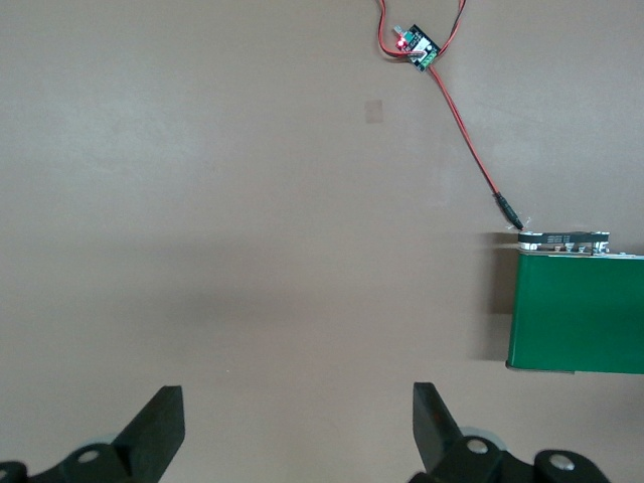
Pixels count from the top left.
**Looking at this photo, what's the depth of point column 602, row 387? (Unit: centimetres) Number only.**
56.6

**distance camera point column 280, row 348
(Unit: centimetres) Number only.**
58.7

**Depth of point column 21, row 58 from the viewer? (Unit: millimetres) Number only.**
537

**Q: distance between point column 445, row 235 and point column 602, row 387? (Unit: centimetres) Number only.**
32.6

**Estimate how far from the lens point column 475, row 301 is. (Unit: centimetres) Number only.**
55.6

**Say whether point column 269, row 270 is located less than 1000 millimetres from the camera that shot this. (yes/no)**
Yes.

